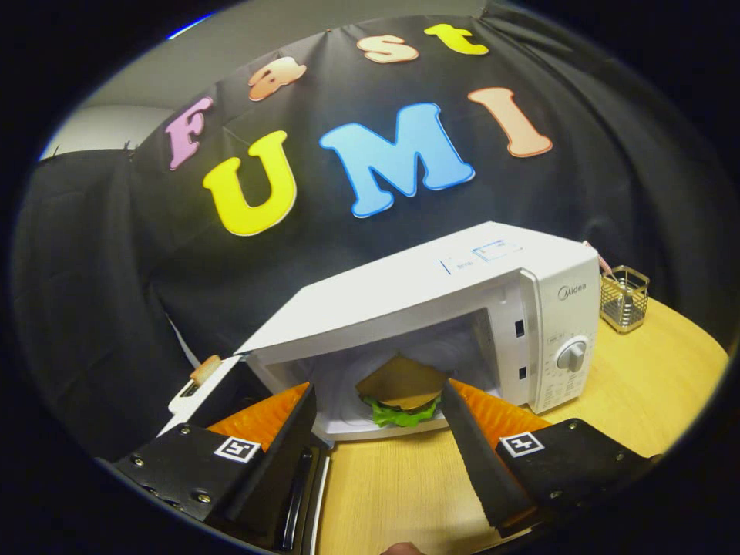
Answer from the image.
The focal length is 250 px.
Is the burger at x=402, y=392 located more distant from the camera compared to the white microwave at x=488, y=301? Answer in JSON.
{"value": true}

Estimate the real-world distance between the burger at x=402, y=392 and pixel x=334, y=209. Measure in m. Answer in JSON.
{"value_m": 0.530}

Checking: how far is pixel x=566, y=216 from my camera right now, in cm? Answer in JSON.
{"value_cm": 53.5}

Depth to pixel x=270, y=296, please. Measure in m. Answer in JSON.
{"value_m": 0.716}

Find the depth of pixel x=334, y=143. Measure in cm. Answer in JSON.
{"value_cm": 58.0}

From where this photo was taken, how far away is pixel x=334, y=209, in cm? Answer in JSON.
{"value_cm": 63.4}

